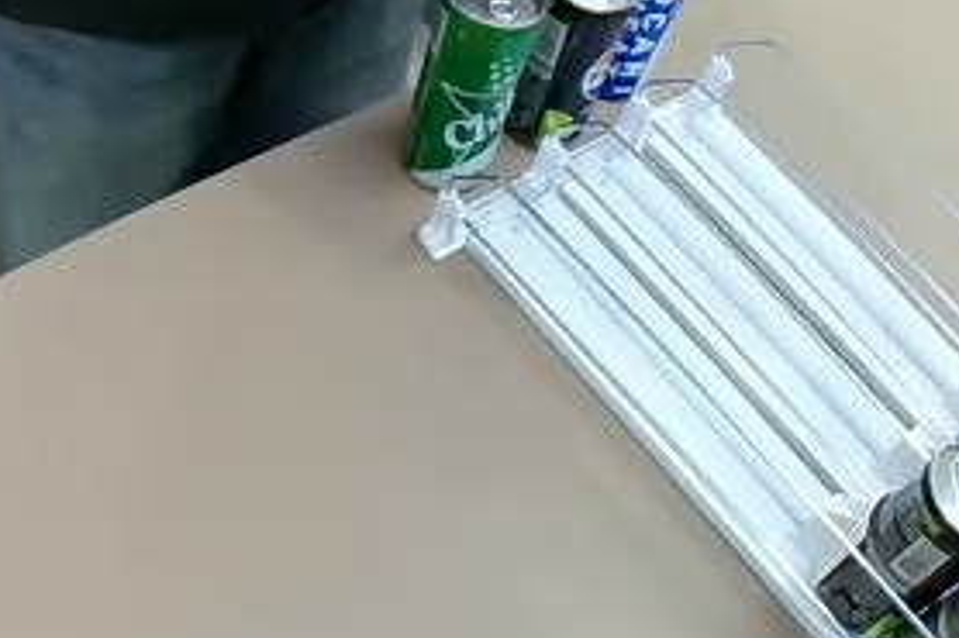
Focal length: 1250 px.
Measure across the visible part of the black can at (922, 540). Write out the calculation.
Physical span ≈ 4.9 cm
Edges: (888, 496), (953, 581)
Apparent span = √((953 − 888)² + (581 − 496)²) = 107 px
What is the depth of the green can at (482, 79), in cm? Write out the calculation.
Physical span ≈ 4.8 cm
Edges: (426, 60), (514, 90)
Apparent span = √((514 − 426)² + (90 − 60)²) = 93 px
Depth = focal length × physical span / apparent span = 1250 × 4.8 / 93 = 64.5 cm
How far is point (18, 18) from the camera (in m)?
0.687
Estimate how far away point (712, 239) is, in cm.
71.4
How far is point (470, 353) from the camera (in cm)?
64.4
